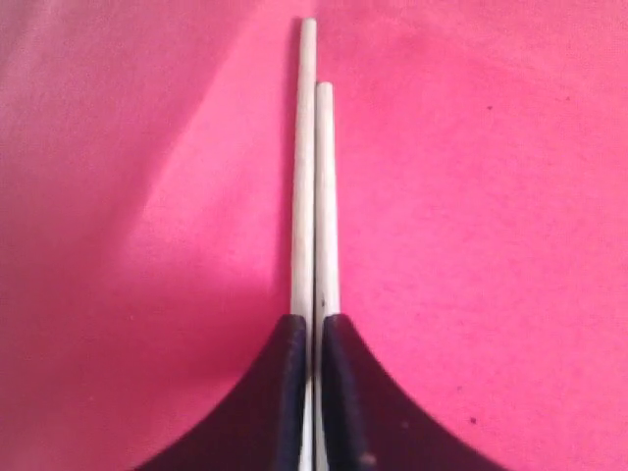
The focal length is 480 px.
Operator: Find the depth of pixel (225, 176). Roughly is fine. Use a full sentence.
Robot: Pixel (225, 176) sits 14 cm from the camera.
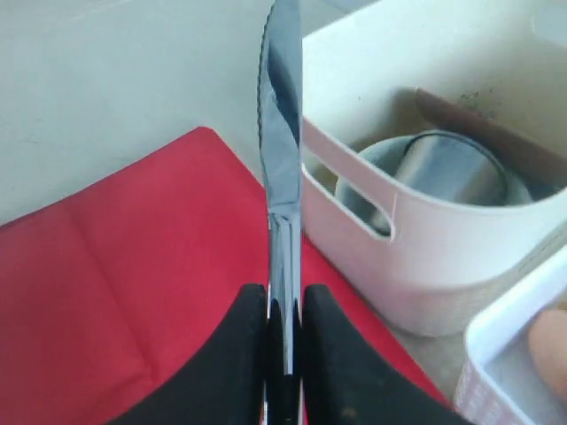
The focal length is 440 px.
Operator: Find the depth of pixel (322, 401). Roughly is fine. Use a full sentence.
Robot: Pixel (322, 401) sits 8 cm from the camera.
